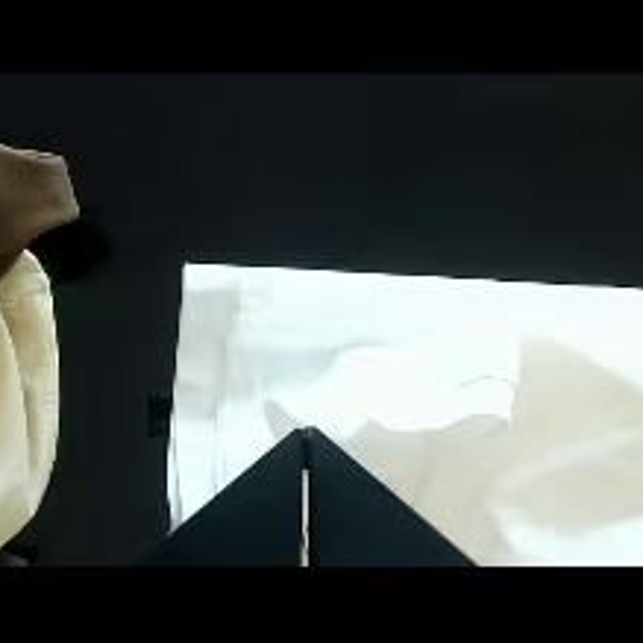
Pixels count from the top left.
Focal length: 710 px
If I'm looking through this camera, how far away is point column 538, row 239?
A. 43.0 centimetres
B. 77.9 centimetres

A

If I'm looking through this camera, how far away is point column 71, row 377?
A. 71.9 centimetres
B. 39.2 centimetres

B

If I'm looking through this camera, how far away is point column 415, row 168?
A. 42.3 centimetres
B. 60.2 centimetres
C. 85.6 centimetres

A

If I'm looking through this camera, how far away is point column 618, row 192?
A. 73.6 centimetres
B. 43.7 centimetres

B

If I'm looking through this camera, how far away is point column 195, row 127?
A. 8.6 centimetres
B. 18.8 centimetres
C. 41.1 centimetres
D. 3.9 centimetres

C

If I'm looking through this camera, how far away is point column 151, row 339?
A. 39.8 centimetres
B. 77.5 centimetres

A

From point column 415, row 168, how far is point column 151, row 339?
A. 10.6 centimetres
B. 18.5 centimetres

B

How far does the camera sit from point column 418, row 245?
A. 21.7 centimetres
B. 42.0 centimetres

B

